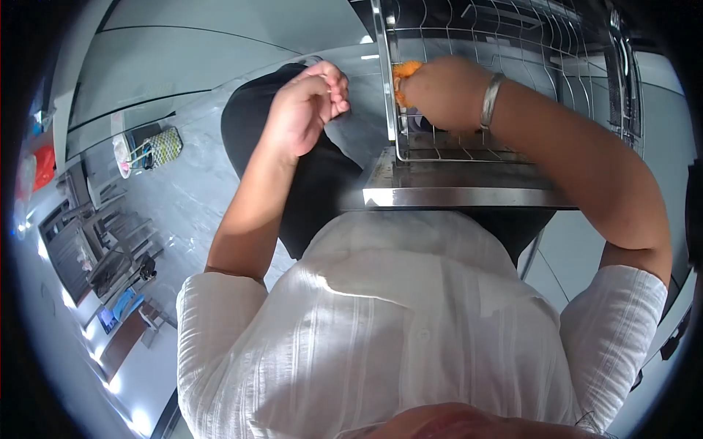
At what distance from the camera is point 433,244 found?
0.232 m

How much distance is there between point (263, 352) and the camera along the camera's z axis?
12.8 cm

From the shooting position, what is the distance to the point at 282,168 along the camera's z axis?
257 millimetres

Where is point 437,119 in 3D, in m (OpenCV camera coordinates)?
(0.076, -0.096, 0.199)

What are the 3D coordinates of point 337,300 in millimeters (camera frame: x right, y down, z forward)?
(-16, 57, 145)

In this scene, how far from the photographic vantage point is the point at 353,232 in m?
0.250

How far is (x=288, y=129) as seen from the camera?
0.736 ft

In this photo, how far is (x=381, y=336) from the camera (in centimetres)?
14.6

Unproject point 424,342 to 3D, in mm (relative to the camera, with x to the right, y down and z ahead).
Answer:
(48, 94, 146)

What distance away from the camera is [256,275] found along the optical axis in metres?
0.299

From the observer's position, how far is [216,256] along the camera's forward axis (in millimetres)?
271

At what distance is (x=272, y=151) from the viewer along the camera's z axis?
23.4 cm
